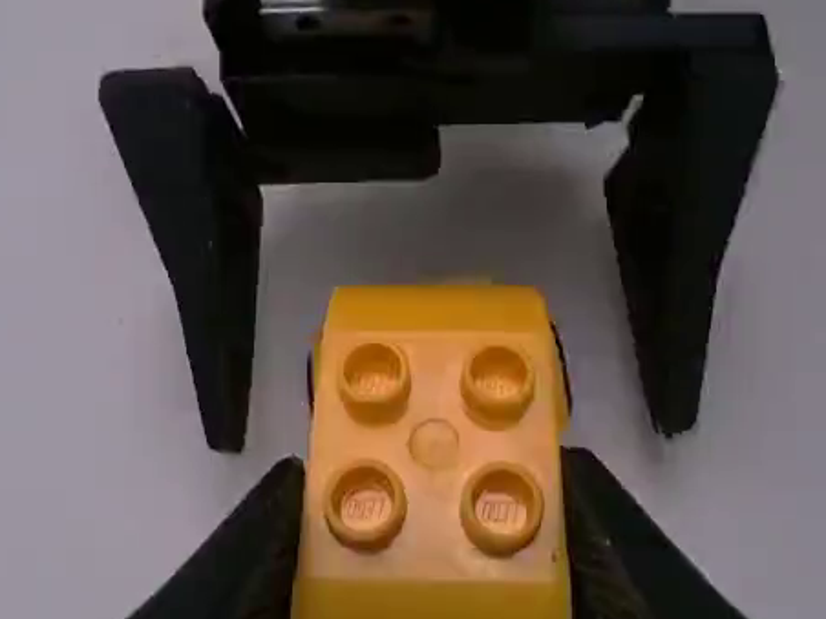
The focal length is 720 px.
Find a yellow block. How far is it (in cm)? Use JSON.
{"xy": [435, 545], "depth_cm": 8.2}
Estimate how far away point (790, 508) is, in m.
0.163
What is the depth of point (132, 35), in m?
0.320
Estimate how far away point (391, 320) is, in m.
0.099
